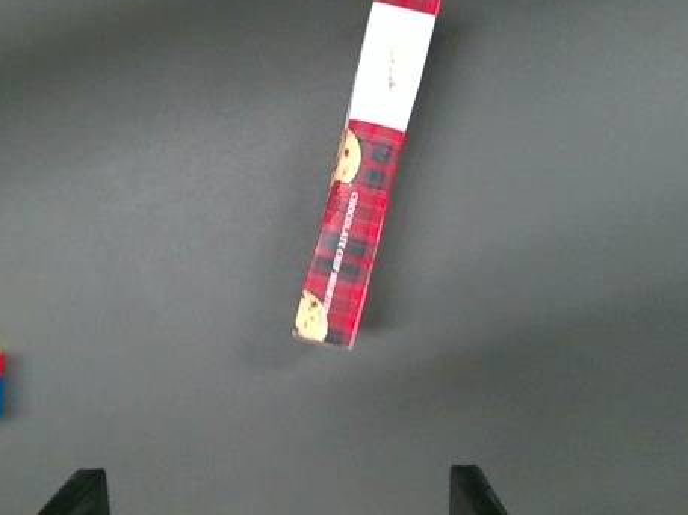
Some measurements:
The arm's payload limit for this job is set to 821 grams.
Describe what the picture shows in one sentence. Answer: A long, narrow box with cookie pictures on it lies on a plain grey surface, with dark gripper tips at the bottom edge and a small red and blue item partly visible at the left.
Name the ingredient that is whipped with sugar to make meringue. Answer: Egg whites
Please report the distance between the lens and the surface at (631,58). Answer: 45.2 cm
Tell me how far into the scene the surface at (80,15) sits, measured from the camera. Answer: 45.1 cm
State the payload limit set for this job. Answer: The payload limit for this job is 821 grams.
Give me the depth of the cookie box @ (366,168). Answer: 37.6 cm
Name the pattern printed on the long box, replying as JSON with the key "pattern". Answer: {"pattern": "plaid"}
